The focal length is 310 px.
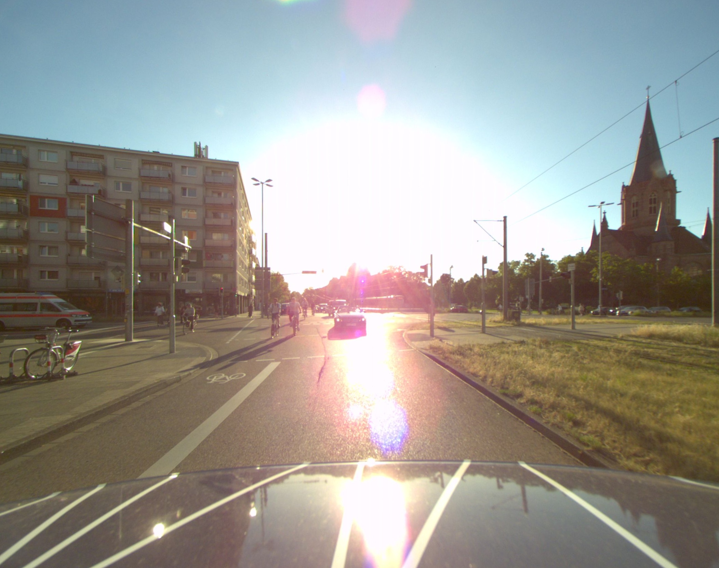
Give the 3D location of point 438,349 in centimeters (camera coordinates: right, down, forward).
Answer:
(242, 202, 939)

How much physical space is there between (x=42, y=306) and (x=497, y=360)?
1079 inches

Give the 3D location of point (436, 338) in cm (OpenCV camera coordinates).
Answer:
(336, 239, 1335)

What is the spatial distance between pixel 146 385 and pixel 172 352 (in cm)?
429

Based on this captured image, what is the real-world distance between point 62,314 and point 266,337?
15.9 metres

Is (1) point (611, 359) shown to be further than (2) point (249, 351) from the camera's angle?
No

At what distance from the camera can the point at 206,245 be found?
41485 mm

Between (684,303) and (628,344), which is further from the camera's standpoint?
(684,303)

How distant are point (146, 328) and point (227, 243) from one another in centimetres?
2198

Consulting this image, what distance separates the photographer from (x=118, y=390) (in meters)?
5.93

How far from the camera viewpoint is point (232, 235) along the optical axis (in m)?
43.5

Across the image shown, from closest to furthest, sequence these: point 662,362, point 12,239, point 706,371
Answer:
point 706,371 → point 662,362 → point 12,239

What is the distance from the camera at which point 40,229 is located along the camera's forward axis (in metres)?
37.6

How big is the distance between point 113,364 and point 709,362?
1638 cm

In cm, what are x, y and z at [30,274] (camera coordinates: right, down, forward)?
(-3838, -96, 3695)

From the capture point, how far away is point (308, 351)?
10.7 m

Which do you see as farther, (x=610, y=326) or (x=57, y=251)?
(x=57, y=251)

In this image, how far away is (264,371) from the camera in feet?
25.5

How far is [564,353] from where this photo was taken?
880 centimetres

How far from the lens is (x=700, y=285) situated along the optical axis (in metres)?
65.3

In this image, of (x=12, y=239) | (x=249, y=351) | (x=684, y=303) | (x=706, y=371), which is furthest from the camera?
(x=684, y=303)

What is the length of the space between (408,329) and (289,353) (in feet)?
31.0

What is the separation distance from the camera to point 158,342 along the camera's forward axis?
14.2m
